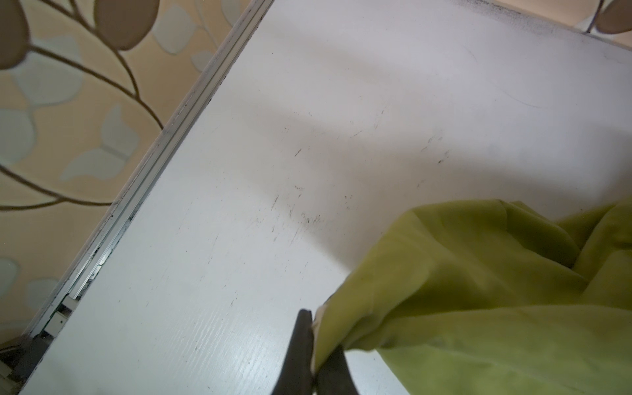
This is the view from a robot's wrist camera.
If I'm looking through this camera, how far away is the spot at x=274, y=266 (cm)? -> about 25.5 centimeters
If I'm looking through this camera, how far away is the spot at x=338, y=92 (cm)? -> about 31.6 centimeters
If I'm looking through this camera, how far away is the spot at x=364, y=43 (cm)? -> about 33.6 centimeters
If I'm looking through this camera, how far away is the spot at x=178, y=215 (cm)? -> about 27.7 centimeters
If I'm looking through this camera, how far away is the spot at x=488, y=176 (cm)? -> about 27.7 centimeters
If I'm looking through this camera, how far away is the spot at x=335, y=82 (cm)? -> about 32.1 centimeters
